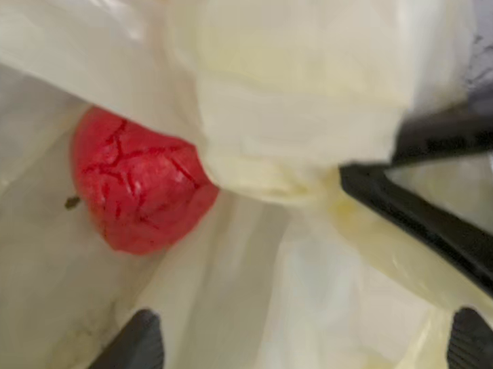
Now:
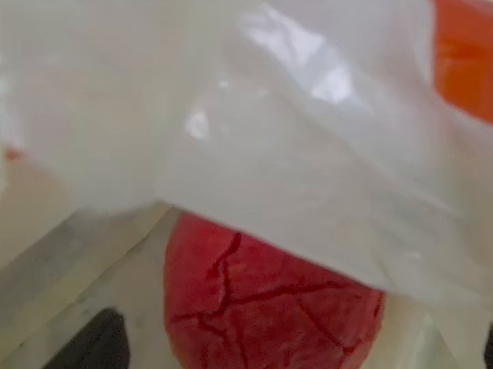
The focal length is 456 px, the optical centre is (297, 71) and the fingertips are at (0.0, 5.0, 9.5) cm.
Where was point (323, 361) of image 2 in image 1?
[181, 191]
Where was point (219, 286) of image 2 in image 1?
[113, 148]
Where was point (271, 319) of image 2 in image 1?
[148, 165]
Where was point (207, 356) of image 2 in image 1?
[107, 190]
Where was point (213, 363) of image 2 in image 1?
[111, 195]
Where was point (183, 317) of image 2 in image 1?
[90, 167]
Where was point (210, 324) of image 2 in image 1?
[109, 170]
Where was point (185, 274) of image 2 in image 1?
[90, 142]
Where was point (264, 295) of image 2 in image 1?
[143, 151]
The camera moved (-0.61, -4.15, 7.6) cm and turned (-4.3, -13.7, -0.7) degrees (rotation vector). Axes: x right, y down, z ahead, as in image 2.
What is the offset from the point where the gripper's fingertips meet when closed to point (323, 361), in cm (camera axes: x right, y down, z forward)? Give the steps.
Match in image 1: (181, 191)
Lens distortion: small
Corrected for the turn = (181, 191) rotated by (4.3, 13.7, 0.7) degrees = (292, 151)
Parallax in y = 151 - 361 = -210 px
Pixels from centre = 151 - 71 = 80 px
Depth = (focal length · move down - pixels from centre · move ahead) / parallax = (456 · (-4.15) - 80 · 7.6) / (-210) = (-1892.4 - 608) / (-210) = -2500.4 / (-210) = 11.9 cm
Right of the camera ≈ 0.7 cm
Down from the camera ≈ 7.1 cm
From the fingertips = (right, down, depth) - fingertips = (0.7, 7.1, 11.9) - (0.0, 5.0, 9.5) = (0.7, 2.1, 2.4) cm
Would the fingertips close on that exact spot? no
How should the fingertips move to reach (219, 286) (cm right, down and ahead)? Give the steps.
Match in image 1: (113, 148)
Lens distortion: small
Corrected for the turn = (113, 148) rotated by (4.3, 13.7, 0.7) degrees = (231, 108)
Parallax in y = 108 - 286 = -178 px
Pixels from centre = 108 - 71 = 37 px
Depth = (focal length · move down - pixels from centre · move ahead) / parallax = (456 · (-4.15) - 37 · 7.6) / (-178) = (-1892.4 - 281.2) / (-178) = -2173.6 / (-178) = 12.2 cm
Right of the camera ≈ -2.1 cm
Down from the camera ≈ 5.4 cm
From the fingertips = (right, down, depth) - fingertips = (-2.1, 5.4, 12.2) - (0.0, 5.0, 9.5) = (-2.1, 0.4, 2.7) cm
Would the fingertips close on that exact spot? no
